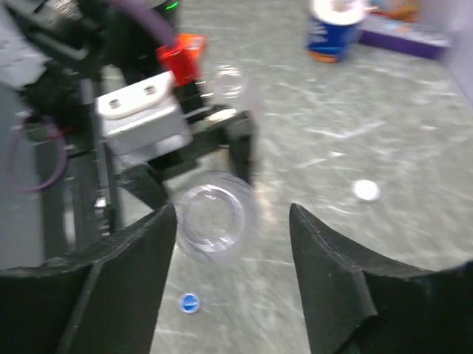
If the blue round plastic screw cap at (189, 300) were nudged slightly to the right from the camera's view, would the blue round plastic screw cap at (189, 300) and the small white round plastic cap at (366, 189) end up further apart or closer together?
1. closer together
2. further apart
1
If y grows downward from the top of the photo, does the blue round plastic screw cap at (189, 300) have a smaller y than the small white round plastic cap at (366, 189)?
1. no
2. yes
1
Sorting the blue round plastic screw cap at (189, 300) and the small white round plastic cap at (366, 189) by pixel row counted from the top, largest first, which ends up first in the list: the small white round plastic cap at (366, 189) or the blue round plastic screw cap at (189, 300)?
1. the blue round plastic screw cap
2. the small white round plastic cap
1
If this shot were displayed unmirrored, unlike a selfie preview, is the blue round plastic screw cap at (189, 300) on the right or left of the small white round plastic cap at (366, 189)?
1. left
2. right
1
